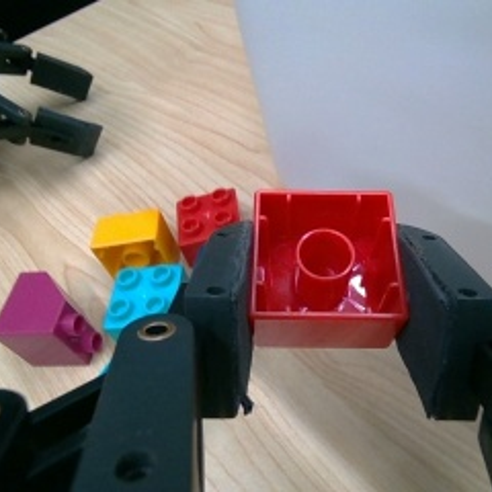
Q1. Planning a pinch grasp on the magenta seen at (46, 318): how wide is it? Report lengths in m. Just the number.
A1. 0.043

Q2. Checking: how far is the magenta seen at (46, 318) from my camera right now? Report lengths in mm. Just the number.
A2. 181

